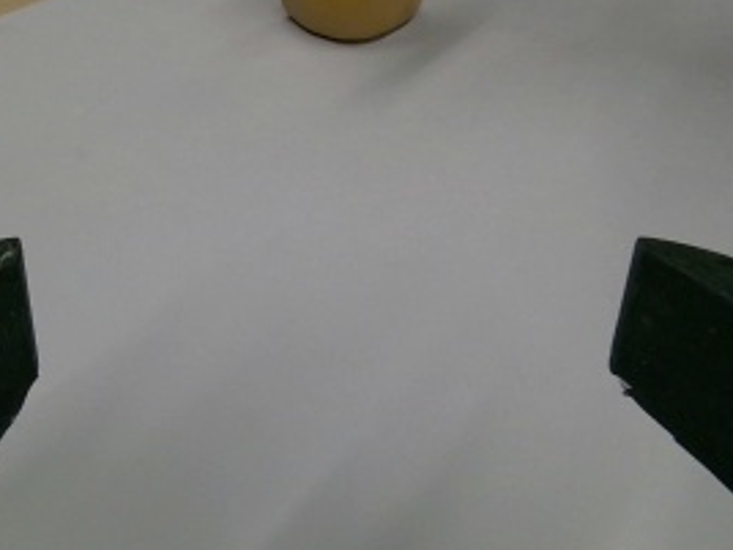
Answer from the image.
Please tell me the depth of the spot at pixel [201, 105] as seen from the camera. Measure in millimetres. 267 mm
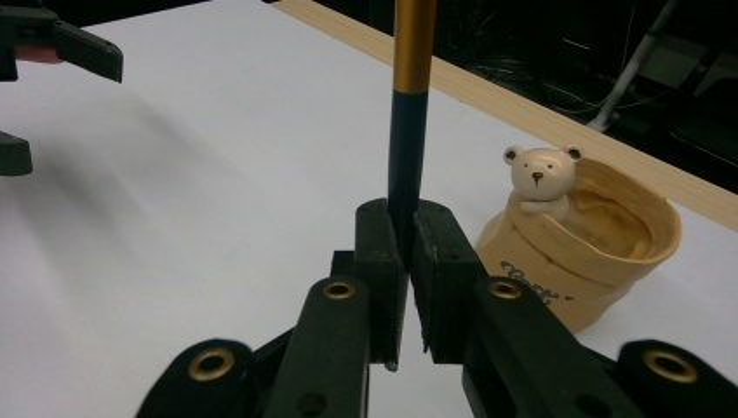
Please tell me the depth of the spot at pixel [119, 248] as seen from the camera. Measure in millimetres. 246 mm
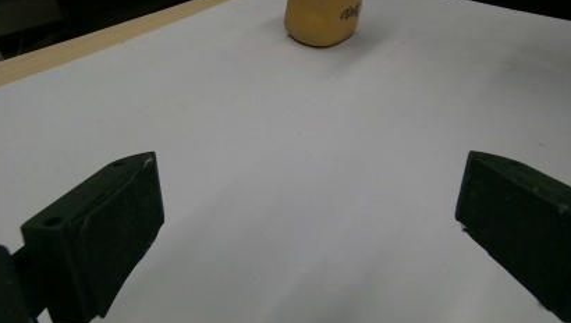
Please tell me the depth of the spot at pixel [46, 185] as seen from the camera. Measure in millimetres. 189 mm
